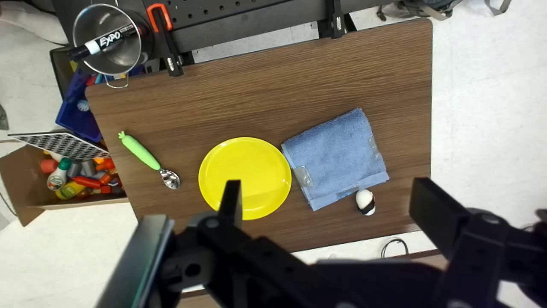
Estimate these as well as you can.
Guess how far the green-handled spoon seen at column 143, row 154 is from the lens. I need it in mm. Digits only.

589

What distance is the white ball seen at column 364, row 198 from the camera at? I need it in mm. Digits only.

655

i need the depth for the surface at column 208, row 174
I need it in mm. Digits only.

632

Is it the case that the metal pot seen at column 107, row 56 lies farther from the camera than the folded blue towel seen at column 342, row 154? (yes/no)

no

how much deeper in the frame is the surface at column 58, row 257 than the surface at column 359, row 161
I need it in mm. Digits only.

966

Which sits further from the lens, the surface at column 216, row 164 or the surface at column 448, row 62?

surface at column 448, row 62

distance from camera to the surface at column 327, row 111? I need it in mm. Digits only.

601

